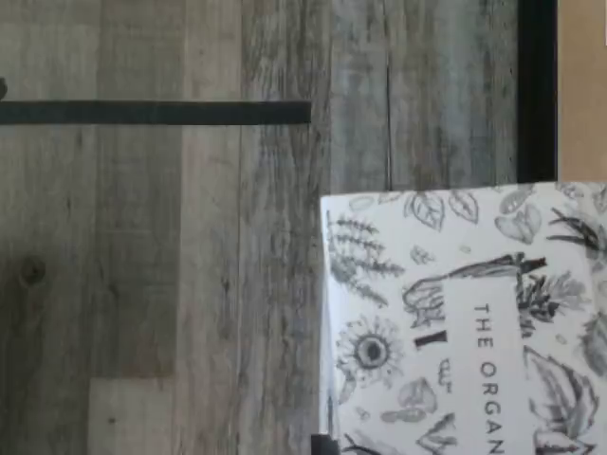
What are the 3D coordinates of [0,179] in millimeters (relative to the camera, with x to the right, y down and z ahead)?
(-242, -45, 448)

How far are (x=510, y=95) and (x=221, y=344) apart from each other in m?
0.31

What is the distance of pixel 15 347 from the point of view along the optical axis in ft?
1.44

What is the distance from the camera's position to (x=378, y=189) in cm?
46.2

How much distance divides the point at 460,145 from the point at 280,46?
0.17m

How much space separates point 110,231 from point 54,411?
0.467ft

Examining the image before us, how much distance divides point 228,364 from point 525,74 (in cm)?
33.4

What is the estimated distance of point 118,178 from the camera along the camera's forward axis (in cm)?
45.2

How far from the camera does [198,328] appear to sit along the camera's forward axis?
0.45 metres

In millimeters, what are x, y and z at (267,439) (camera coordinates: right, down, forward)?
(-34, 156, 444)

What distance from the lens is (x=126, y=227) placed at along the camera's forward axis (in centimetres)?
45.0

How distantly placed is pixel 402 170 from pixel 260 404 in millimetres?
217

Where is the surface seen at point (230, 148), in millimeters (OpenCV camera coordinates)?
(-65, -72, 458)

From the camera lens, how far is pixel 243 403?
1.459 feet

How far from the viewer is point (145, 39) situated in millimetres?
460

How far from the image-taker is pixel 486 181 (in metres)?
0.47

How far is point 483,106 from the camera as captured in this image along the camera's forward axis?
1.546 ft
